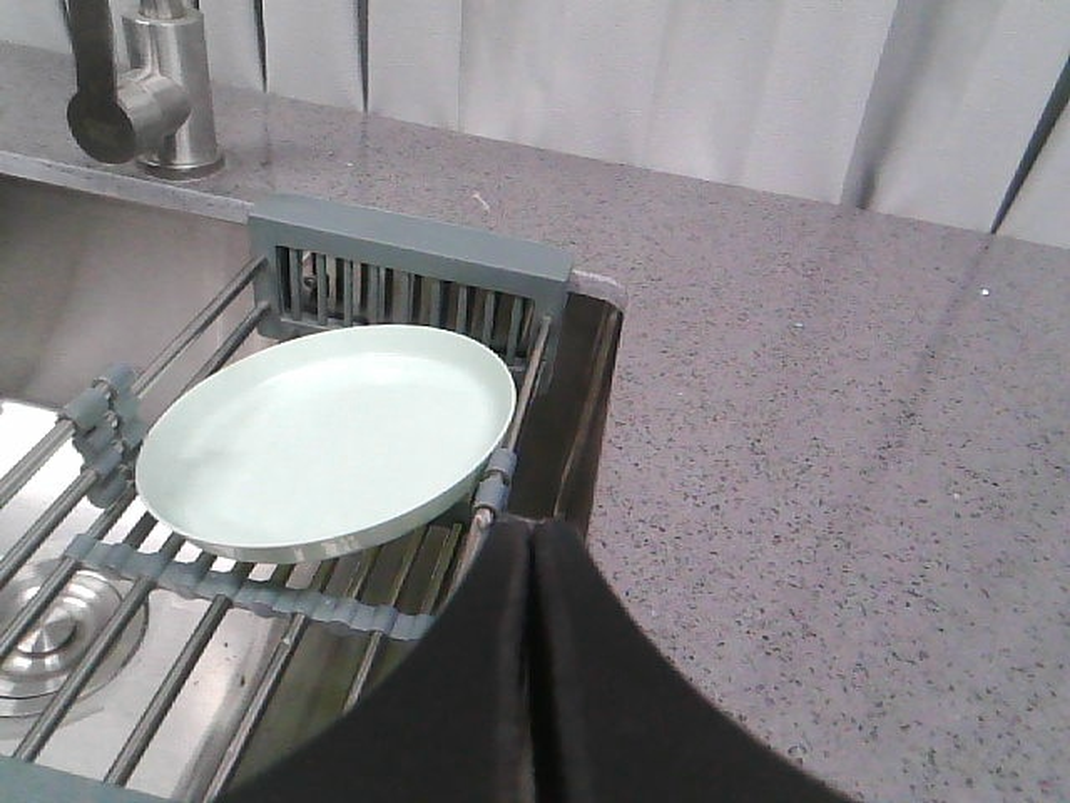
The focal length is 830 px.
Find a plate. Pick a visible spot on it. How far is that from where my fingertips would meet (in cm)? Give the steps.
Where the fingertips would meet: pixel (534, 581), depth ≈ 12.0 cm
Plate: pixel (331, 442), depth ≈ 42.5 cm
Forward = object depth − fingertip depth = 42.5 − 12.0 = 30.5 cm
Right of the fingertips ≈ -10.3 cm
Down from the fingertips ≈ 0.5 cm
Straight-line distance = √(forward² + right² + down²) = √(30.5² + (-10.3)² + 0.5²) = 32.2 cm
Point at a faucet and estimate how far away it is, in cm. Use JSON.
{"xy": [151, 116], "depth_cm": 46.9}
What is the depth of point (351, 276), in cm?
50.0
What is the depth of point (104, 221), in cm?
51.7
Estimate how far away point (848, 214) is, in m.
0.603
